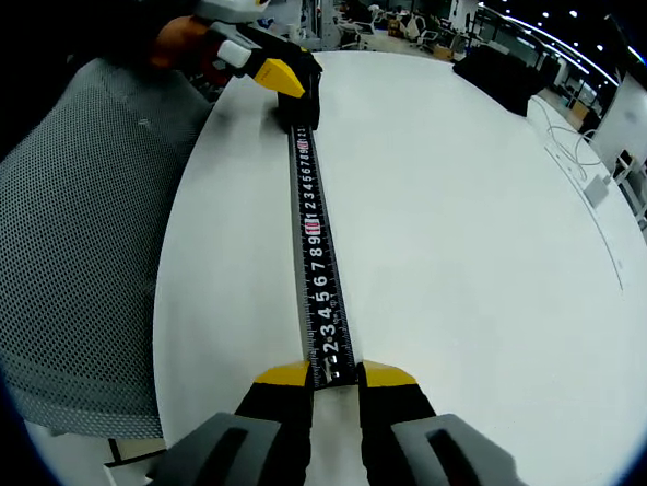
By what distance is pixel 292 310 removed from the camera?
0.464 feet

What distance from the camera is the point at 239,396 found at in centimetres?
11.3

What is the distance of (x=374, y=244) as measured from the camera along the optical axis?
16.3 cm

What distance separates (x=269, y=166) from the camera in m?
0.210

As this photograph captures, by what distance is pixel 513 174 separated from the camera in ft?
0.675

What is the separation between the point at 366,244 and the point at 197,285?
0.128m

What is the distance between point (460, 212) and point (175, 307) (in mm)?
243

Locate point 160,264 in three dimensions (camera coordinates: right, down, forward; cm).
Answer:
(-13.9, 1.6, 16.2)

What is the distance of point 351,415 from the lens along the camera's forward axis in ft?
0.348

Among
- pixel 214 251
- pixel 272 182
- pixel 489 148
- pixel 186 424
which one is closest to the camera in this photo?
pixel 186 424

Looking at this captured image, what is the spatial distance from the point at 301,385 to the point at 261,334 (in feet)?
0.207

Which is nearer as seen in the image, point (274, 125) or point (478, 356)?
point (478, 356)

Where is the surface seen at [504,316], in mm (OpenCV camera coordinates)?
(135, 54, 128)

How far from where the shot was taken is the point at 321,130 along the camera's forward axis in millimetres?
238

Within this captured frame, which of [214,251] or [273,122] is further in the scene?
[273,122]

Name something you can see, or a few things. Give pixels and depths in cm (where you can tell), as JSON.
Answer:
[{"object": "mesh chair", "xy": [69, 258]}, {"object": "case", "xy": [301, 112], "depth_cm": 21.7}, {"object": "blade", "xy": [314, 247], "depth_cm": 15.3}]

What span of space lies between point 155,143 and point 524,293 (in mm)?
421

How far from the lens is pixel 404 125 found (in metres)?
0.245
